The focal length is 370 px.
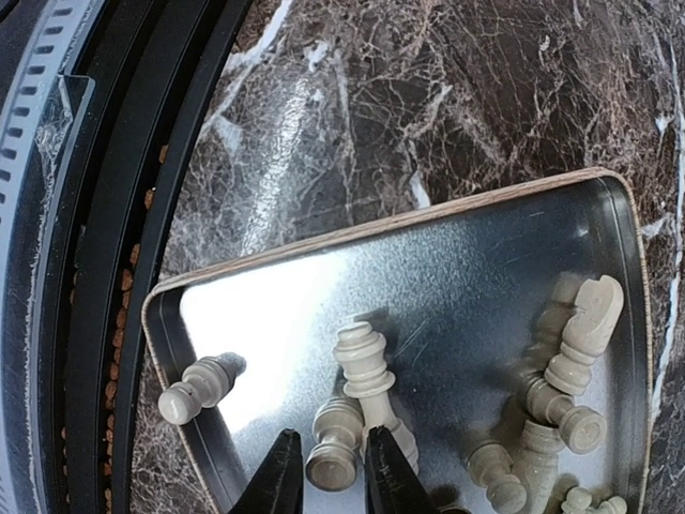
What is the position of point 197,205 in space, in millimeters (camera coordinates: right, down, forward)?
(-46, -18, 119)

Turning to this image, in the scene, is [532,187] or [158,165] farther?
[158,165]

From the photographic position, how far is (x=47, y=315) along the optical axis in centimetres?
12.7

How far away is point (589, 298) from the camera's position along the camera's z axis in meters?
0.096

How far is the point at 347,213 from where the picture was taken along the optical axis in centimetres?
11.5

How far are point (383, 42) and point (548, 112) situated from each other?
2.48 inches

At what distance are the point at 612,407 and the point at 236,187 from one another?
16.3cm

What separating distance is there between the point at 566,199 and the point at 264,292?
0.347 feet

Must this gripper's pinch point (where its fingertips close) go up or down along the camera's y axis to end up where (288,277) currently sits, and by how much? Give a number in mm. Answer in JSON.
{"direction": "up", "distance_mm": 45}

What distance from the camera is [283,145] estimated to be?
11.6 centimetres

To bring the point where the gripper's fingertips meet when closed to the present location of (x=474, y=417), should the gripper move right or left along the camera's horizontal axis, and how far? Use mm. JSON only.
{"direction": "right", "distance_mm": 48}

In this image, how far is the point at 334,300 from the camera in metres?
0.115

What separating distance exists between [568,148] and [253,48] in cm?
11.8

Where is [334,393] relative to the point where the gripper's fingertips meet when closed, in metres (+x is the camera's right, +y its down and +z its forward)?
(0.000, -0.007, 0.022)

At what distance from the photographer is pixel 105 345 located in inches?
4.94

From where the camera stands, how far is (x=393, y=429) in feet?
0.328

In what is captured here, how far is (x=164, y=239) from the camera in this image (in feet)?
0.398

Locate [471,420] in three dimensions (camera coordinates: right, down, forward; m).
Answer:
(0.047, 0.056, 0.111)

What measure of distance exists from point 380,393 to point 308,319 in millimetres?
33

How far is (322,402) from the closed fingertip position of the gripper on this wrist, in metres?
0.023

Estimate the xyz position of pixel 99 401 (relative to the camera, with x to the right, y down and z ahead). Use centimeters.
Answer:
(-10.0, 6.1, 12.7)

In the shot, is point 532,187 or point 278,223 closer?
point 532,187

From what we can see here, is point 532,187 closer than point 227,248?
Yes

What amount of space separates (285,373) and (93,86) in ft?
0.457

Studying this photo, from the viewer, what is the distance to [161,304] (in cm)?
11.2
